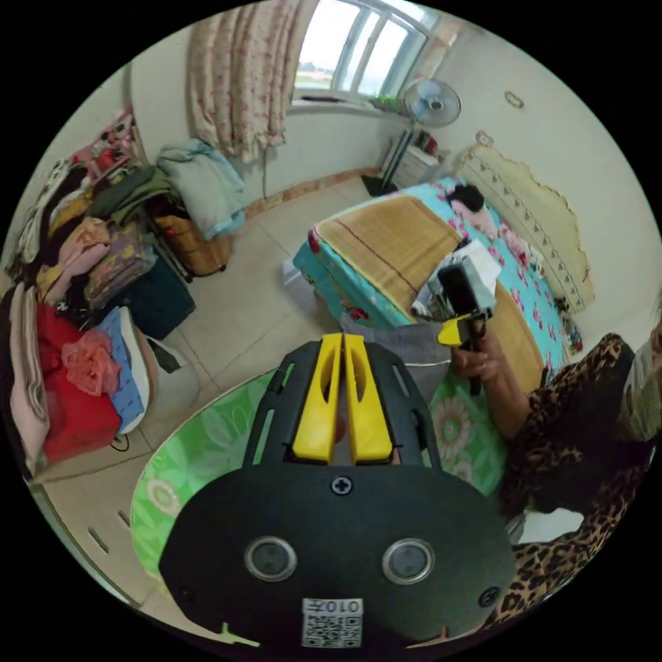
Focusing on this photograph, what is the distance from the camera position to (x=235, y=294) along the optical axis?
4.286 ft

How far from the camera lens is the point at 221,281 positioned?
130.0 centimetres

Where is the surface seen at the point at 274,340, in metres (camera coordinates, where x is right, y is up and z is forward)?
(-0.410, -0.017, 1.307)

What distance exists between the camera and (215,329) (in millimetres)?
1214

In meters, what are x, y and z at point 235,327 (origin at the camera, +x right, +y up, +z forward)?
(-0.684, 0.074, 1.254)

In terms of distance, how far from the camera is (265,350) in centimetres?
127.6

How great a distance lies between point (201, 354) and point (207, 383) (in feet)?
0.681

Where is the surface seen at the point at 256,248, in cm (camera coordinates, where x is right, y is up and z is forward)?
(-63.2, 74.3, 143.1)

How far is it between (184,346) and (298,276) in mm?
999

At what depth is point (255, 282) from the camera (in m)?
1.368

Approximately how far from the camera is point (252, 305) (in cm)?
132.4

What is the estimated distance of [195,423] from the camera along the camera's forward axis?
30.4 cm

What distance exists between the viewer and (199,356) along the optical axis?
113.8 cm

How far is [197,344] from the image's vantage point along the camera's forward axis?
1152 mm
